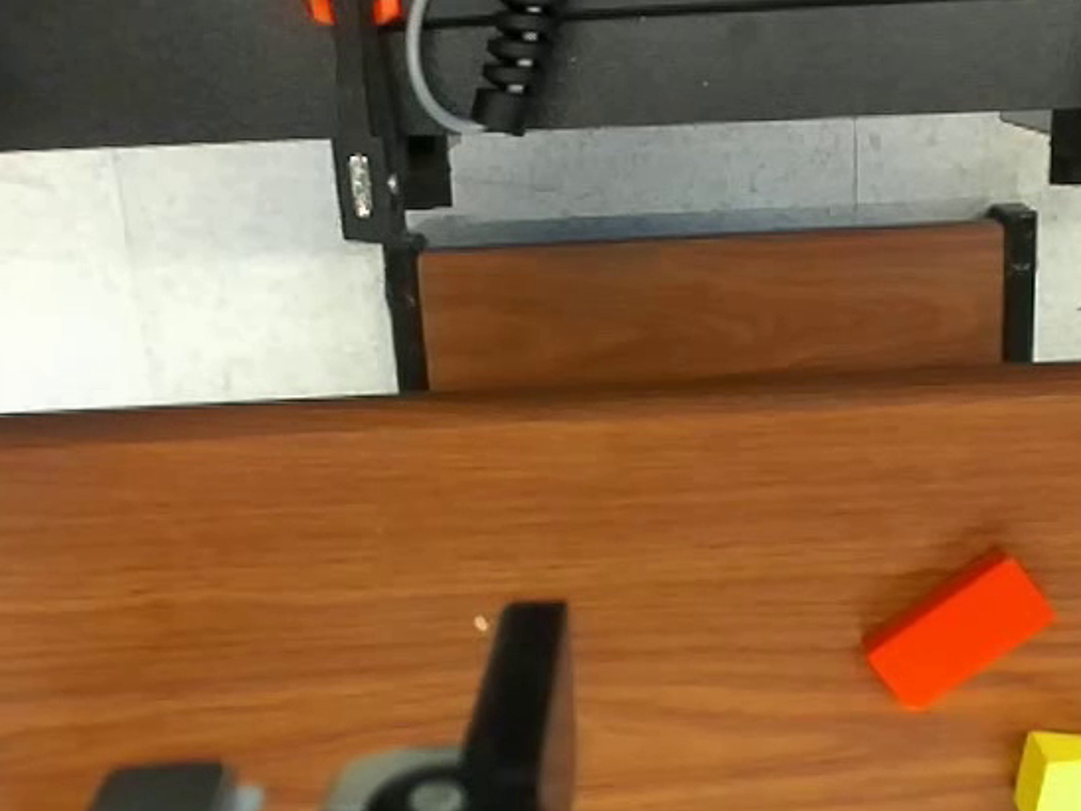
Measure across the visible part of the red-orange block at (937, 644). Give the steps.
Real size ≈ 6.2 cm
Opposite edges: (884, 681), (1032, 580)
Apparent size = √((1032 − 884)² + (681 − 580)²) = 179 px
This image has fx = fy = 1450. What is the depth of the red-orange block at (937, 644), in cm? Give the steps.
Distance from the camera = focal length × real size ÷ apparent size = 1450 × 6.2 ÷ 179 = 50.2 cm
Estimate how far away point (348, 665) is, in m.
0.512
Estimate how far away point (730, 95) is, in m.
0.494
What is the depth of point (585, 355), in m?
1.136
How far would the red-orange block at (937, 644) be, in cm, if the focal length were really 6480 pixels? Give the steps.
Distance from the camera = focal length × real size ÷ apparent size = 6480 × 6.2 ÷ 179 = 224.4 cm
